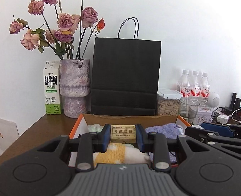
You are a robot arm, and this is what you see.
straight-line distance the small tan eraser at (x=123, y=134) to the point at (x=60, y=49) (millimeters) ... 450
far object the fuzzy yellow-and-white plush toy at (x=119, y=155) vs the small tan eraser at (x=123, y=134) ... fuzzy yellow-and-white plush toy
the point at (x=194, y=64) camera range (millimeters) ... 581
